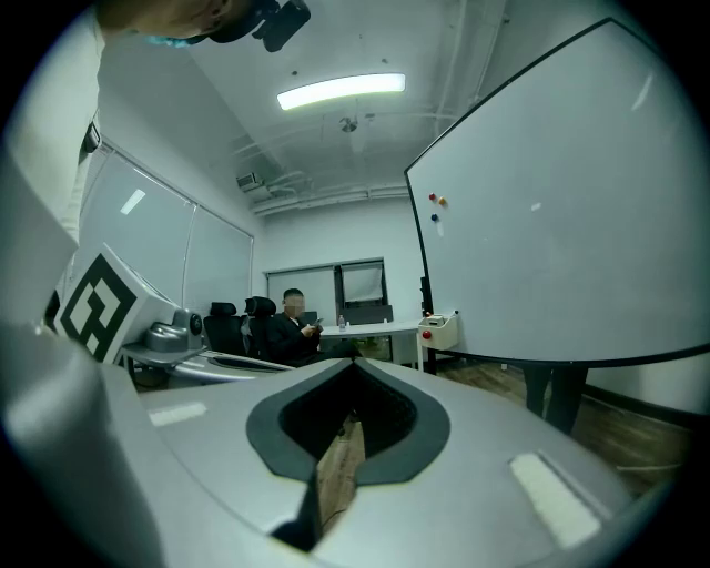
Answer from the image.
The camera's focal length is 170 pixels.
(1) farther from camera: the surface at column 353, row 275 or the surface at column 290, row 324?
Solution: surface at column 353, row 275
(2) How far away from the viewer does the surface at column 323, row 183 sit (metres)? A rough figure will do. Digits only.
Solution: 2.6
(3) Tell me the distance from the camera to the surface at column 393, row 137. I need it in metres. A rough figure will do. Digits only.
Solution: 1.9
(4) I'd like to know which is nearer the camera: the surface at column 333, row 300 or the surface at column 436, row 250.
Solution: surface at column 436, row 250
